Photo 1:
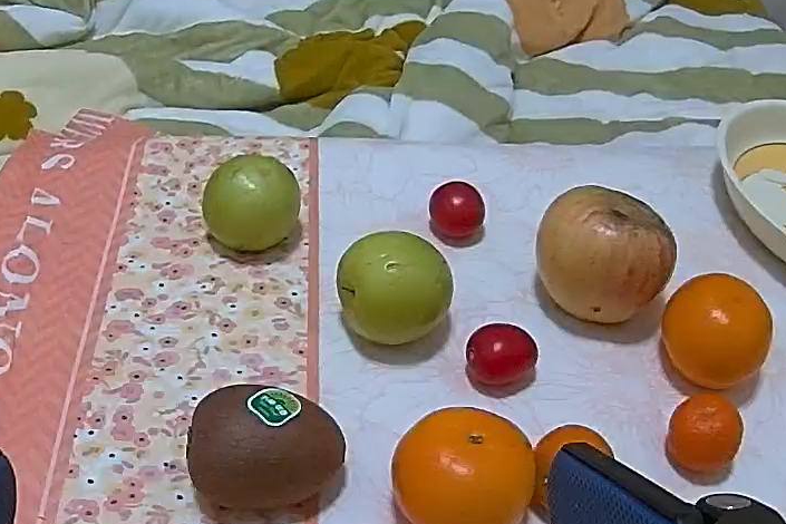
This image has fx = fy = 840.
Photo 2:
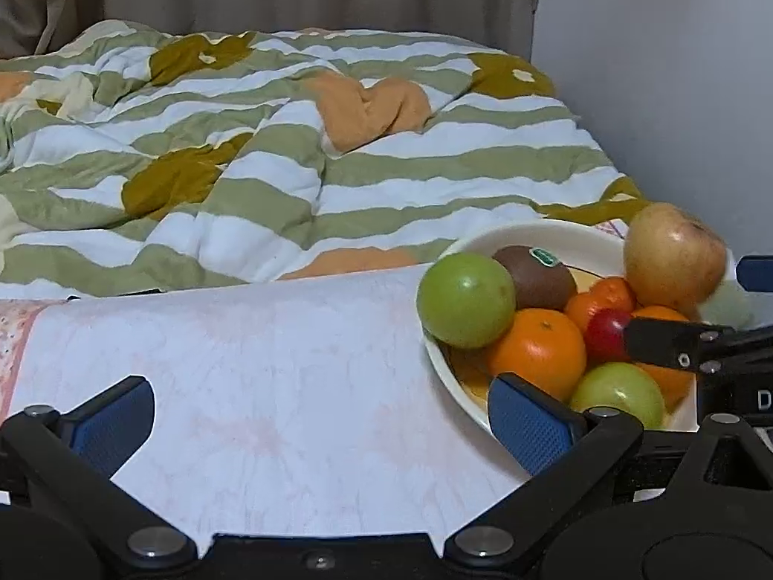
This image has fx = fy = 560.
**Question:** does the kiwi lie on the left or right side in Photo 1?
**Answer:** left

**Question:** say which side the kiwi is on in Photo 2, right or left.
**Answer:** right

